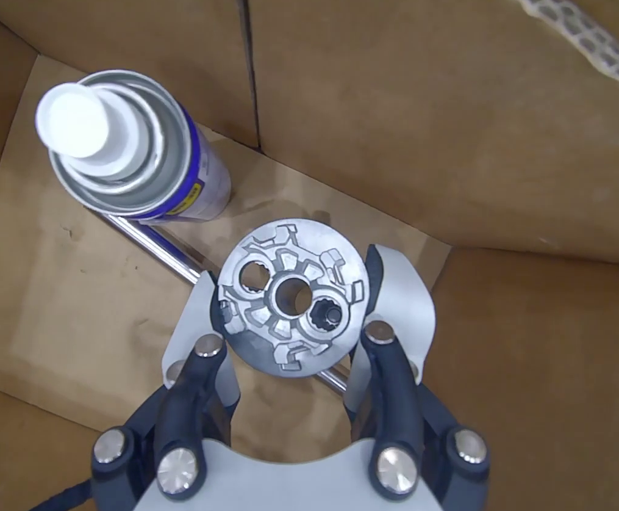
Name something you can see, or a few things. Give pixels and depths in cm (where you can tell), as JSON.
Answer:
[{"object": "chrome rod", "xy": [161, 245], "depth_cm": 17.4}, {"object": "box walls", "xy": [409, 116], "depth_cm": 8.0}, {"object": "round grey metal disc", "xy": [293, 312]}]

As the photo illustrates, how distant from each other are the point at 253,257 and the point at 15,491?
189 mm

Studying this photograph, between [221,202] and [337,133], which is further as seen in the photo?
[221,202]

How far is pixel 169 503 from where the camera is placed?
0.173 feet

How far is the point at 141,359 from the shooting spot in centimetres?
19.2

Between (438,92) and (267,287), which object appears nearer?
(438,92)

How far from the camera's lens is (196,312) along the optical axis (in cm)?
10.1

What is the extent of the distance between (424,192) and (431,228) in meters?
0.061

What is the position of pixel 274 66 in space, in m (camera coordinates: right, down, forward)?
(-0.011, -0.054, 0.084)

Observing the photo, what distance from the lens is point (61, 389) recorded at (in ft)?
0.618

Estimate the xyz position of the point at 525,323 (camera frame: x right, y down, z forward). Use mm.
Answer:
(96, 31, 129)

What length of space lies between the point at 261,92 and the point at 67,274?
0.172m

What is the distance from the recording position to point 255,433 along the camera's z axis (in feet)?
0.680

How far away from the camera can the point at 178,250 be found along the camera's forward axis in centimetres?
17.8

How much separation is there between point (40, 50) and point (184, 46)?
0.460 ft

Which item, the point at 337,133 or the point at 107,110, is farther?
the point at 337,133

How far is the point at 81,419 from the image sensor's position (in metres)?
0.193

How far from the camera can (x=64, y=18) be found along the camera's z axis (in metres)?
0.103
